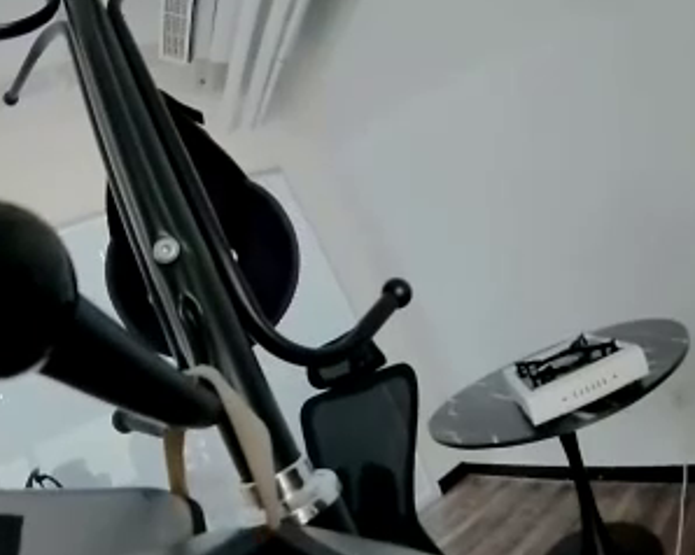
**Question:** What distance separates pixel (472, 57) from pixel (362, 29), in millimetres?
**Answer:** Somewhere around 738 millimetres.

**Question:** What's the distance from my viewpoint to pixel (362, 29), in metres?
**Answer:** I'd say 1.862 metres.

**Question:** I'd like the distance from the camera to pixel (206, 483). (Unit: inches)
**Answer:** About 55.1 inches from the camera.

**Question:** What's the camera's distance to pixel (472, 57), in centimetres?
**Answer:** Around 144.7 centimetres.

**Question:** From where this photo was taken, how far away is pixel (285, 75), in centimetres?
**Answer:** Approximately 240.2 centimetres.

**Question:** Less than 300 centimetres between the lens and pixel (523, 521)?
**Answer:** yes

